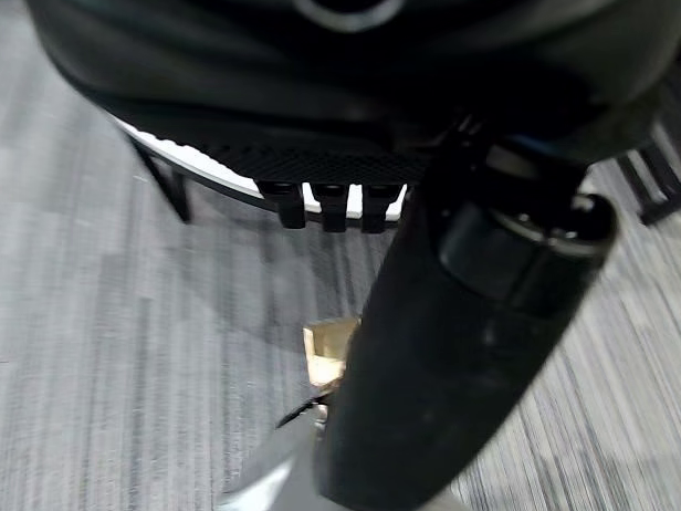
Question: When you look at this picture and think about how far things are from the camera, which would you say is nearer, the surface at 676,201 or the surface at 291,145?
A. the surface at 676,201 B. the surface at 291,145
Answer: B. the surface at 291,145

Question: Which is the far one, the surface at 165,488 or the surface at 618,345?
A. the surface at 618,345 B. the surface at 165,488
Answer: A. the surface at 618,345

Question: Is the distance from the camera to the surface at 165,478 smaller than the distance from the camera to the surface at 659,383?
A. No B. Yes
Answer: B. Yes

Question: I'm wondering how far the surface at 676,201 is from the surface at 618,345.
A. 25.7 cm B. 38.0 cm C. 55.9 cm D. 82.5 cm
Answer: B. 38.0 cm

Question: Kindly provide the distance between the surface at 291,145 and the surface at 160,219.
A. 78.7 cm B. 294.7 cm C. 152.3 cm
Answer: A. 78.7 cm

Question: Depth estimate for the surface at 160,219, please.
A. 380.3 cm B. 75.6 cm C. 221.9 cm D. 129.5 cm
Answer: B. 75.6 cm

Question: Distance of the surface at 165,478 relative to the surface at 165,488?
A. 1.4 cm B. 2.9 cm
Answer: A. 1.4 cm

